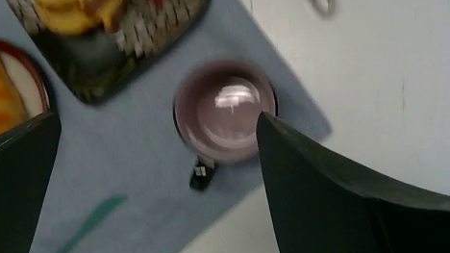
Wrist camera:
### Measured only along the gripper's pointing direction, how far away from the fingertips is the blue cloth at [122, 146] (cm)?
~12.8 cm.

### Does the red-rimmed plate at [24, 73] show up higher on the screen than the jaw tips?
Yes.

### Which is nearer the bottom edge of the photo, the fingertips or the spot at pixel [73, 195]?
The spot at pixel [73, 195].

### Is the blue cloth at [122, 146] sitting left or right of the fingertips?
Left.

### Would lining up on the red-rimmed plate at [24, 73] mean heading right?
No.

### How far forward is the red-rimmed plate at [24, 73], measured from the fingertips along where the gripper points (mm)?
~215 mm.

